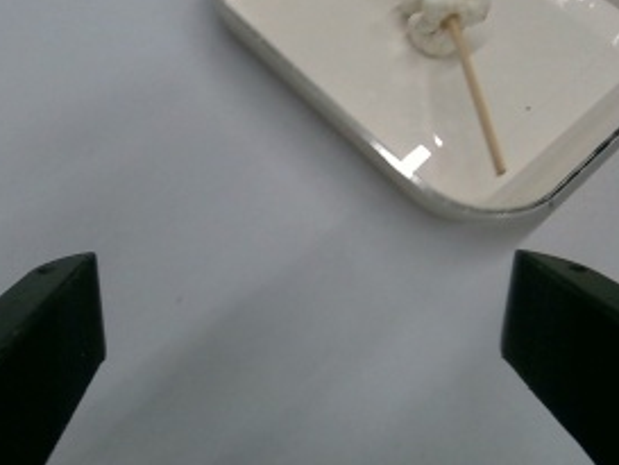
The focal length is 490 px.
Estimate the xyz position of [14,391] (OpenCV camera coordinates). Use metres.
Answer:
(-0.040, 0.022, 0.062)

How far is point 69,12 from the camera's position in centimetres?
18.3

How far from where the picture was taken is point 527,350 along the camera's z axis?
9.6 centimetres

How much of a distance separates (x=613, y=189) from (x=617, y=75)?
0.052 m

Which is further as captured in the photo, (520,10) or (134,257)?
(520,10)

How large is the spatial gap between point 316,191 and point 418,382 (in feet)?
0.220

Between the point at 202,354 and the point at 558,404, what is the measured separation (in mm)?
88

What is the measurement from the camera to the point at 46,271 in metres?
0.082

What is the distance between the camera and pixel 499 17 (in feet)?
0.694

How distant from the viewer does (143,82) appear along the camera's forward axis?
17.4 centimetres

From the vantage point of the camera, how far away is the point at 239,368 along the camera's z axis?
0.449 ft

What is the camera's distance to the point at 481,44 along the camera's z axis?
203 millimetres

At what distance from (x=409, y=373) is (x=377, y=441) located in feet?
0.071

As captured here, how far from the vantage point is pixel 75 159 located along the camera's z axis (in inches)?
6.16

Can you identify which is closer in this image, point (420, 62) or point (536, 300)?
point (536, 300)

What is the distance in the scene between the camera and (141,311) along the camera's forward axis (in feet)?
0.456

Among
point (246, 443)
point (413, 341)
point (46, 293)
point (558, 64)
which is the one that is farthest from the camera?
point (558, 64)

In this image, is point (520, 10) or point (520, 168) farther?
point (520, 10)

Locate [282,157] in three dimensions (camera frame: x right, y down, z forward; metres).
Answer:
(-0.010, -0.025, 0.169)

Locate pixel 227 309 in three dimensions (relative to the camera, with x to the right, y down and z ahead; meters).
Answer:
(-0.024, 0.023, 0.144)

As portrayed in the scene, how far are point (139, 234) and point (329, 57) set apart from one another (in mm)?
99

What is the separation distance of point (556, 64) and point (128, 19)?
0.167 metres

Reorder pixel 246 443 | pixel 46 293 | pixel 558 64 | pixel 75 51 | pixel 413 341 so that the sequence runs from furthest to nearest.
pixel 558 64 > pixel 75 51 > pixel 413 341 > pixel 246 443 > pixel 46 293
